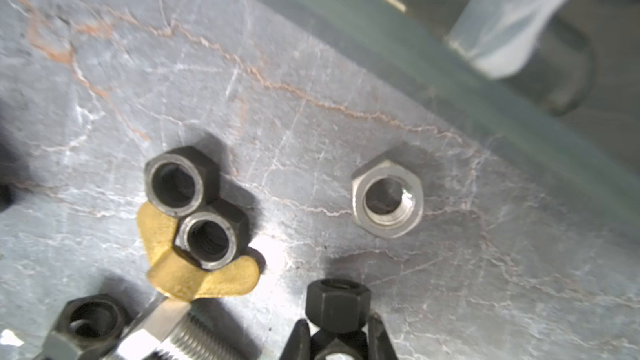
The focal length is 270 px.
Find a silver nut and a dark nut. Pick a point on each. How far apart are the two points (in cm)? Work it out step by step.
Silver nut: at (387, 219), depth ~ 9.5 cm
Dark nut: at (337, 307), depth ~ 8.8 cm
Difference across the image ~ 3.2 cm
Depth difference = 9.5 - 8.8 = 0.7 cm
Straight-line distance = sqrt(difference across the image**2 + depth difference**2) = sqrt(3.2**2 + 0.7**2) = 3.3 cm
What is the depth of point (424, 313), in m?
0.110
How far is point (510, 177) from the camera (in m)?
0.096
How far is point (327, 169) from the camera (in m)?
0.098
